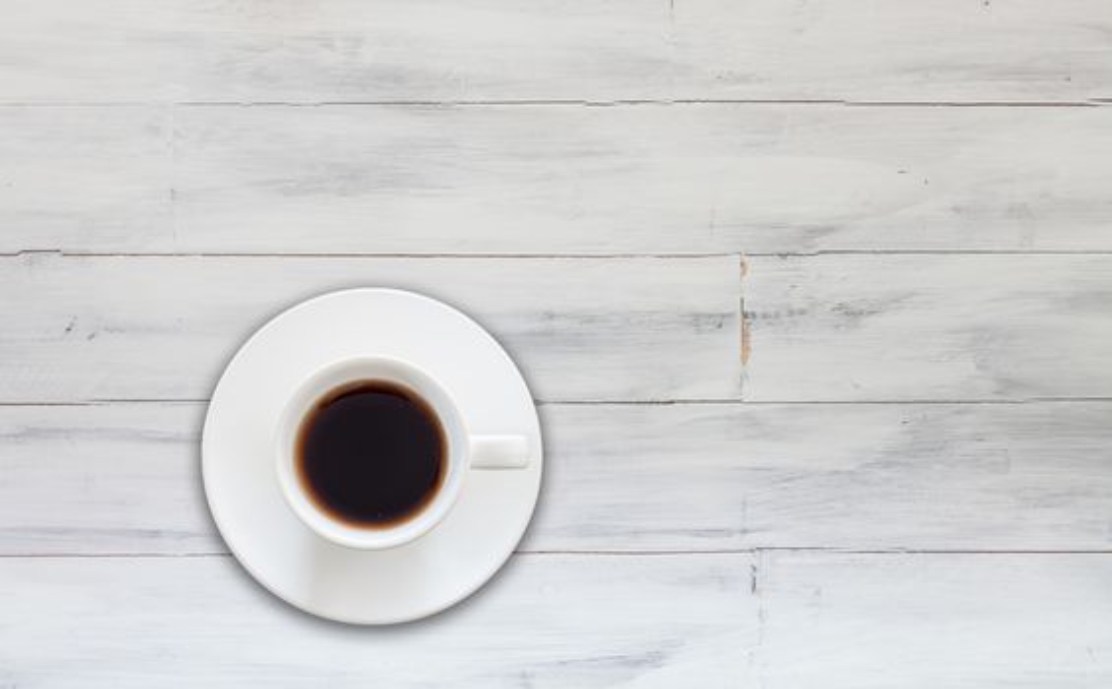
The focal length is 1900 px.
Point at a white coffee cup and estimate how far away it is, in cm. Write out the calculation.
Location: (455, 451)
Edge pixels: (276, 449), (528, 451)
Apparent size = √((528 - 276)² + (451 - 449)²) = 252 px
Real size ≈ 10.8 cm
Depth = focal length · real size / apparent size = 1900 · 10.8 / 252 = 81.4 cm
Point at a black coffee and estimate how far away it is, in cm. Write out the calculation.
Location: (370, 453)
Edge pixels: (298, 443), (443, 463)
Apparent size = √((443 - 298)² + (463 - 443)²) = 146 px
Real size ≈ 6.4 cm
Depth = focal length · real size / apparent size = 1900 · 6.4 / 146 = 83.3 cm
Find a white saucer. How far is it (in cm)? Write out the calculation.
Location: (319, 558)
Edge pixels: (327, 294), (402, 621)
Apparent size = √((402 - 327)² + (621 - 294)²) = 335 px
Real size ≈ 14.9 cm
Depth = focal length · real size / apparent size = 1900 · 14.9 / 335 = 84.5 cm
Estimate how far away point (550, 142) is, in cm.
87.9
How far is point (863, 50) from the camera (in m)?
0.883
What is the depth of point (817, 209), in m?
0.882
